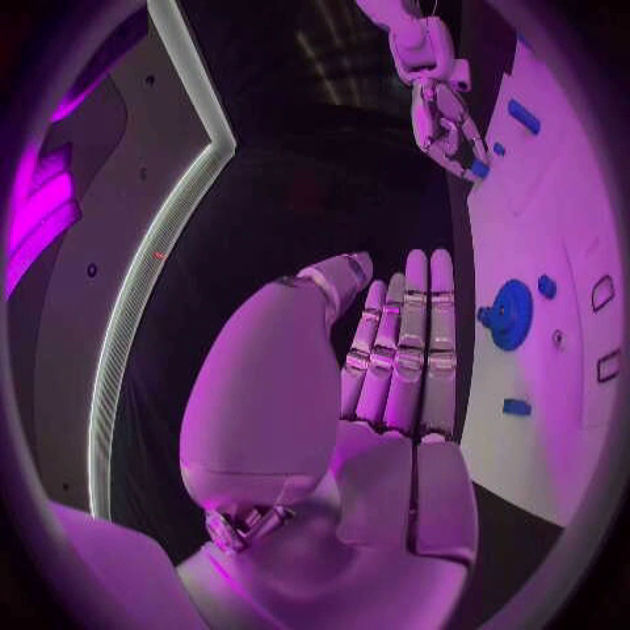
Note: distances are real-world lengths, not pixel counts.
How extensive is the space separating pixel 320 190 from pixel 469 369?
3.046ft

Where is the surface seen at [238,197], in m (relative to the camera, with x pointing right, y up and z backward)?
(-0.548, 0.639, -1.052)

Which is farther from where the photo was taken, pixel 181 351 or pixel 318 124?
pixel 318 124

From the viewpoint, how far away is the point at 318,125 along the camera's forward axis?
1.094 m

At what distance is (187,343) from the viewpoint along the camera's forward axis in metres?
0.824

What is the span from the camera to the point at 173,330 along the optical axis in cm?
87.1

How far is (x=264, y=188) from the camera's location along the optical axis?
3.294 ft

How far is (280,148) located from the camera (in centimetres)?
111.0

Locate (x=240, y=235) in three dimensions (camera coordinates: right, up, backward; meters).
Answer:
(-0.442, 0.358, -0.928)

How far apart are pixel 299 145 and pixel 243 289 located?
0.942 metres

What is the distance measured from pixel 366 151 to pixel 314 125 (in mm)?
562

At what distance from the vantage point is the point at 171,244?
107.5 cm

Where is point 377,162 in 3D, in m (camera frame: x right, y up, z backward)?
(0.339, 0.689, -0.836)

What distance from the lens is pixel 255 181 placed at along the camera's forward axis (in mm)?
1057

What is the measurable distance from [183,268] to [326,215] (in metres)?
0.992

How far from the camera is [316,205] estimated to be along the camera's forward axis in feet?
2.797

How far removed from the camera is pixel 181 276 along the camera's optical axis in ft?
3.205

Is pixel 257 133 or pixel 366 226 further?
pixel 257 133

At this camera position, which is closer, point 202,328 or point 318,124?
point 202,328

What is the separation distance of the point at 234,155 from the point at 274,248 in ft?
3.843

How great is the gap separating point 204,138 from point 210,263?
1076mm
